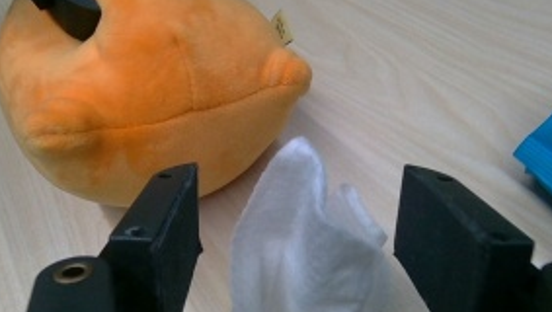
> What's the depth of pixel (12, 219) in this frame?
8.4 inches
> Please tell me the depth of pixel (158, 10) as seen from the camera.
6.1 inches
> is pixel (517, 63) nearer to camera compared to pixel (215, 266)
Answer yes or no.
no
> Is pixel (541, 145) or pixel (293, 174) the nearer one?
pixel (293, 174)
